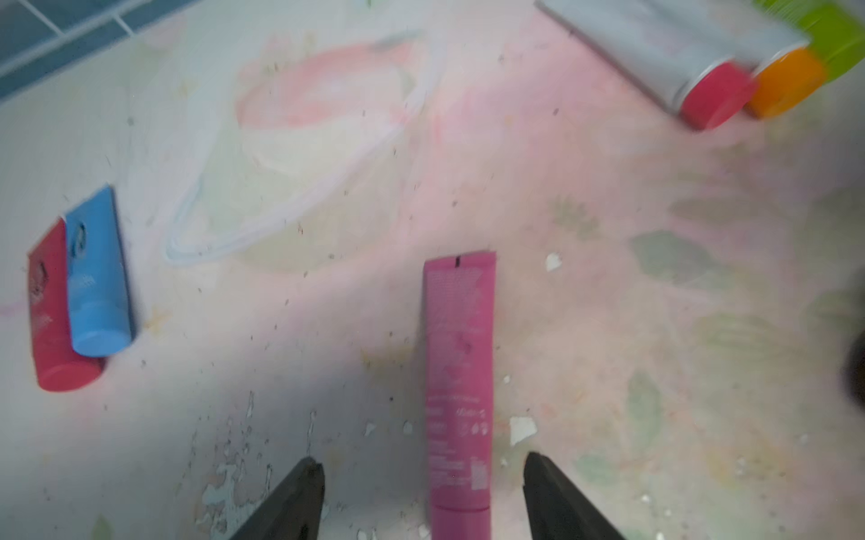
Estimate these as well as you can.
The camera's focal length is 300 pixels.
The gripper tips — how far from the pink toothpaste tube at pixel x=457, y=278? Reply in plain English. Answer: Distance from the fingertips to the pink toothpaste tube at pixel x=457, y=278: 104 mm.
